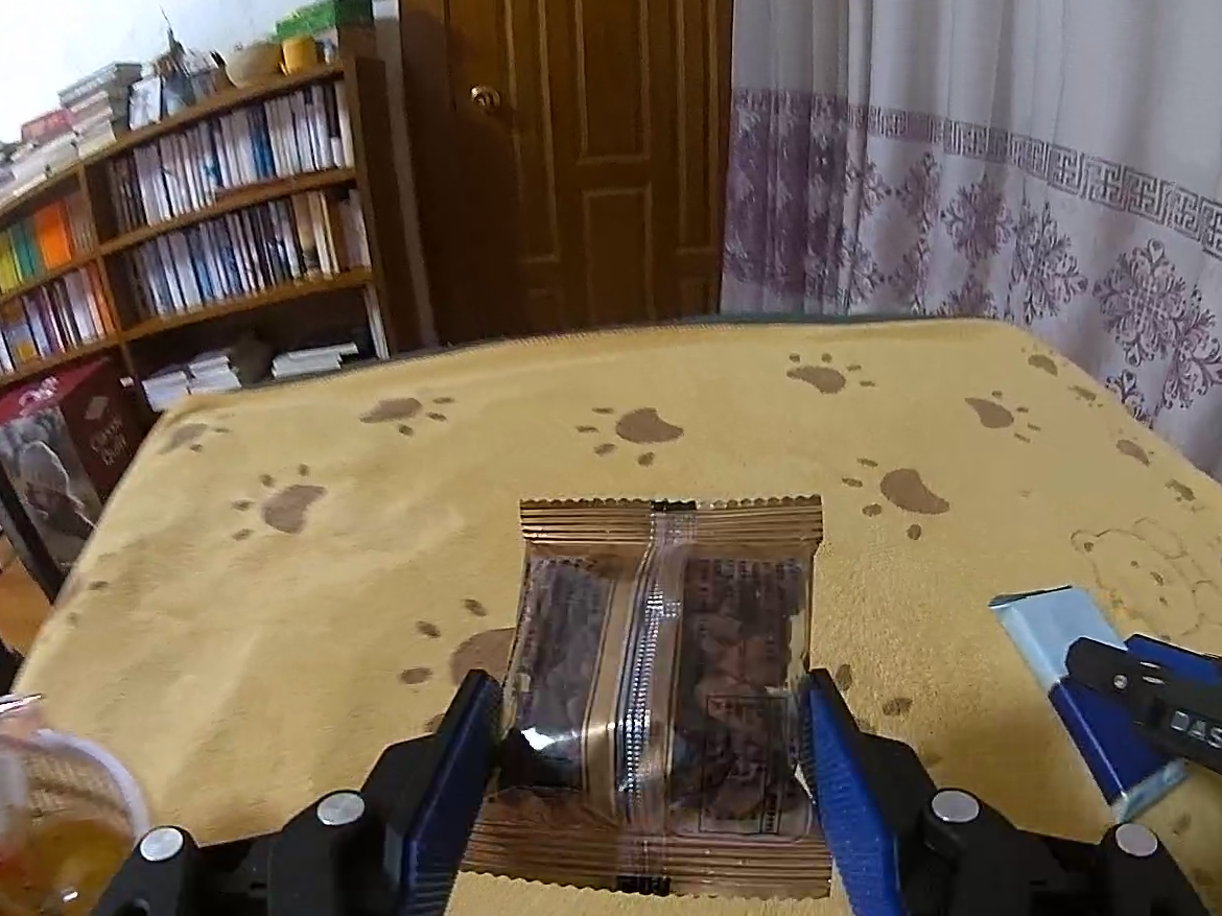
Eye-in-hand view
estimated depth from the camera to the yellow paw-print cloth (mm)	266
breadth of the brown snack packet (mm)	52
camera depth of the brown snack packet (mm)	108
